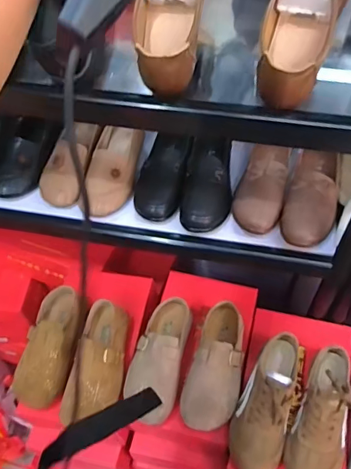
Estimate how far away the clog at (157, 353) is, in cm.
77.9
